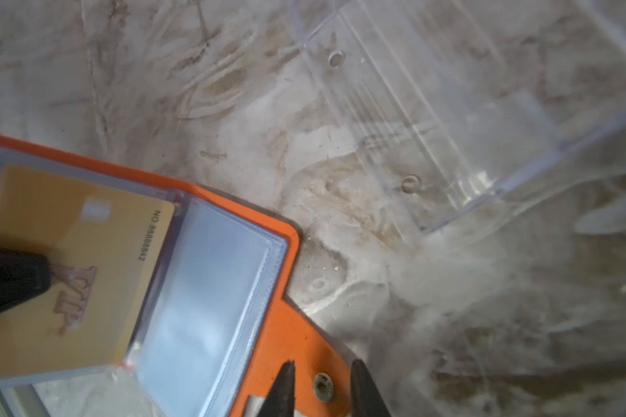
How far does the arm still need to advance before the fingertips are even with the gold-tan credit card at x=78, y=259?
a) 53 millimeters b) 32 millimeters
Answer: b) 32 millimeters
How far does the arm still need to advance before the fingertips are even with the card holder at x=278, y=331?
a) 98 millimeters b) 9 millimeters c) 45 millimeters d) 21 millimeters
Answer: d) 21 millimeters
How far do I need to slide sideways to line up with the gold-tan credit card at x=78, y=259?
a) 103 millimeters right b) 103 millimeters left
Answer: b) 103 millimeters left
